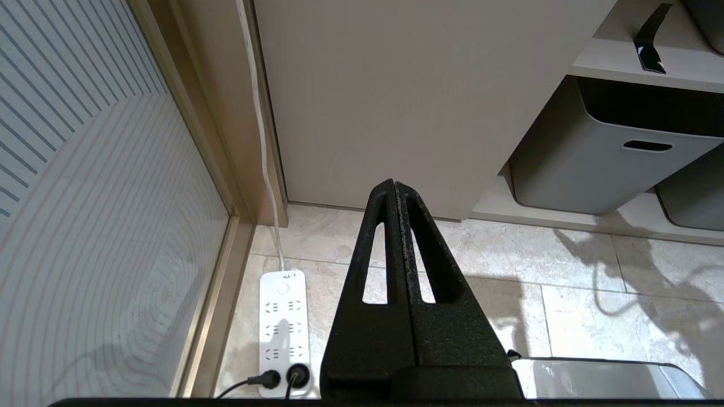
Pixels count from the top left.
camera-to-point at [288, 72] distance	51 centimetres
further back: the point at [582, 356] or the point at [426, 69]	the point at [582, 356]
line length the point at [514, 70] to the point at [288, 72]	30 centimetres
